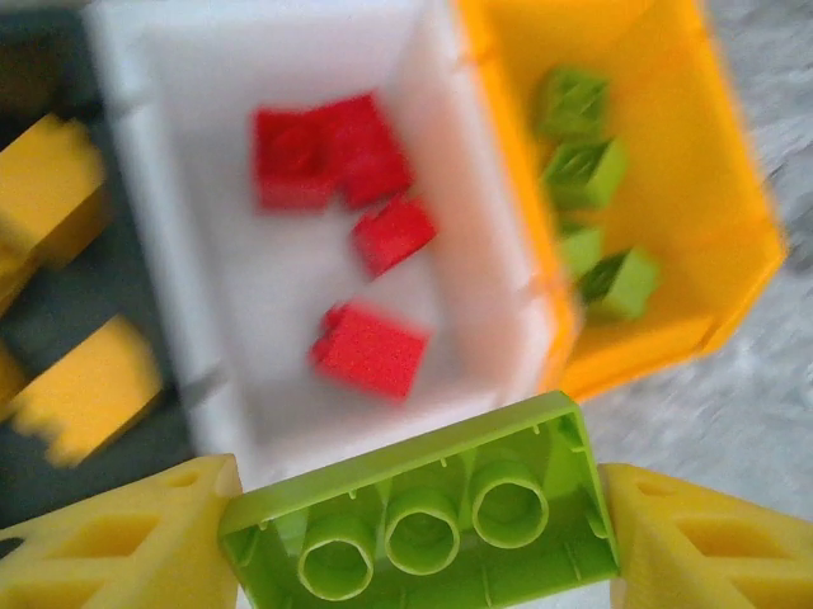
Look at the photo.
**Looking at this image, is the white bin at (247, 282) placed to the right or the left of the small green brick at (582, 176)?**
Left.

**The long three-stud green brick at (478, 513) remains still. In the picture, must the white bin at (247, 282) travel down or up to get to it?**
Down.

**Image-space vertical direction of the long three-stud green brick at (478, 513) relative to the small green brick at (582, 176): up or down?**
Down.

